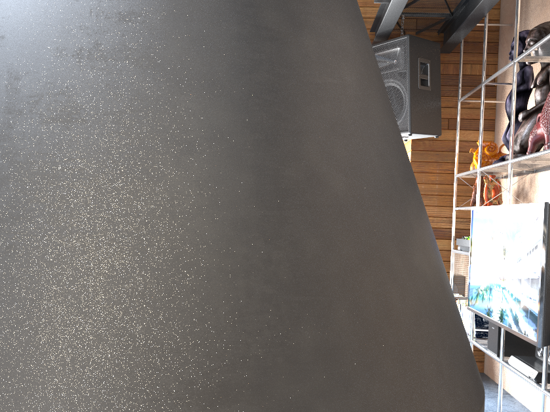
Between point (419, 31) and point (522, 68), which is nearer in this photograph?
point (522, 68)

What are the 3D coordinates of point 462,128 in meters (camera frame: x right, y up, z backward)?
(1.51, 0.62, -4.77)

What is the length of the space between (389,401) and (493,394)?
3.93 meters

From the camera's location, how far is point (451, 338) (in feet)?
2.52

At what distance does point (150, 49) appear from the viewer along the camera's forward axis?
63 centimetres

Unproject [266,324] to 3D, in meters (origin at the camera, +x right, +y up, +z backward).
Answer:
(-0.01, -0.12, -0.57)

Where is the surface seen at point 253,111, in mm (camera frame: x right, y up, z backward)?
(-25, 105, -648)

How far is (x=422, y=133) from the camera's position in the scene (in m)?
4.22

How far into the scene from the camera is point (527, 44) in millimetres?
3522

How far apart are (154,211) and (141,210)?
0.01 metres

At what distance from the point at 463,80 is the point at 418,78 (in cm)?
80

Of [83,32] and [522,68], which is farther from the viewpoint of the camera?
[522,68]

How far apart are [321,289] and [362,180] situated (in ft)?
0.55

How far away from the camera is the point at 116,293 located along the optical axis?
1.74 ft

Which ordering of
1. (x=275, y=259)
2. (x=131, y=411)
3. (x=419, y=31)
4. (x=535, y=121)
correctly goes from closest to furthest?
(x=131, y=411), (x=275, y=259), (x=535, y=121), (x=419, y=31)

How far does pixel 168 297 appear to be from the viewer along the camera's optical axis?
0.54m

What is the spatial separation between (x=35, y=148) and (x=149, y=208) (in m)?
0.13

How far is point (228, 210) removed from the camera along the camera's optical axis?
0.59 meters

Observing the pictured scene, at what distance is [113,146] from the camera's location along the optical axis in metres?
0.58

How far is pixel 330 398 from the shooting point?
572mm

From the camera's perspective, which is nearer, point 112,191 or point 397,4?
point 112,191

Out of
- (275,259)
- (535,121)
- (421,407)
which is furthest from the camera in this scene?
(535,121)

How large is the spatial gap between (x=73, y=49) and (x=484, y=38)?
12.5 feet
